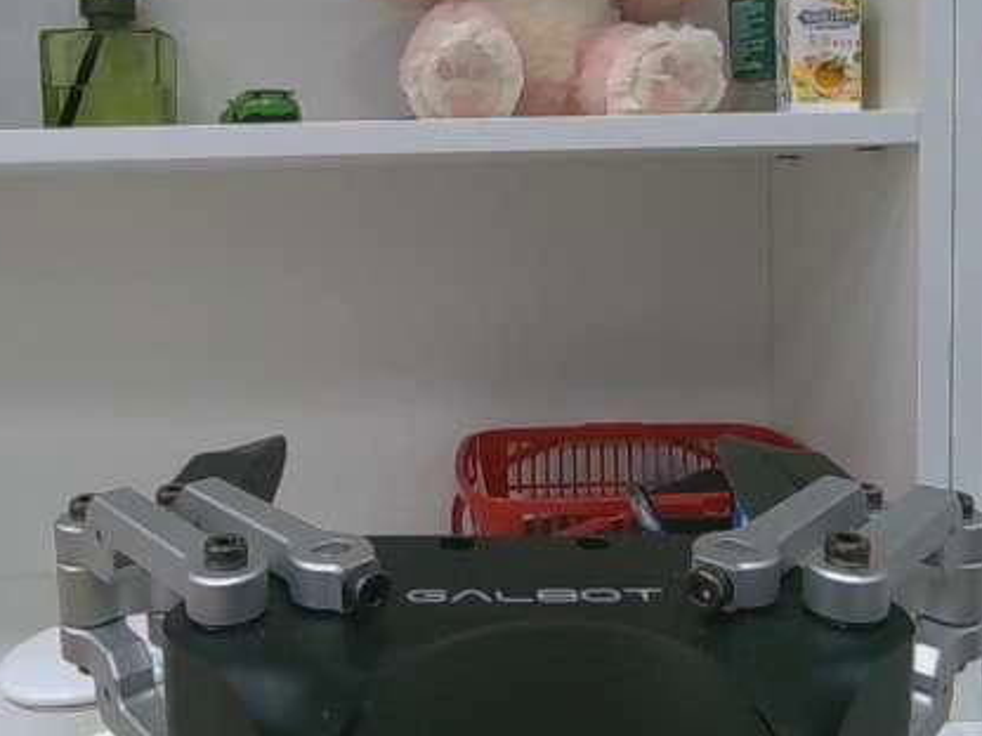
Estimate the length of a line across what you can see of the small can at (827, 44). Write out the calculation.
Real size ≈ 4.5 cm
Opposite edges: (780, 44), (860, 44)
Size in the image = 860 - 780 = 80 px
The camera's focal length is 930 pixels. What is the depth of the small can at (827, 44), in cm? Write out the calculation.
Depth = focal length * real size / size in the image = 930 * 4.5 / 80 = 52.3 cm
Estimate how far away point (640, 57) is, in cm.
53.5
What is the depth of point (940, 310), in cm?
50.4
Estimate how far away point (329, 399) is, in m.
0.741
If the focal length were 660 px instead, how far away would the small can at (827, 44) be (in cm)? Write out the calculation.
Depth = focal length * real size / size in the image = 660 * 4.5 / 80 = 37.1 cm
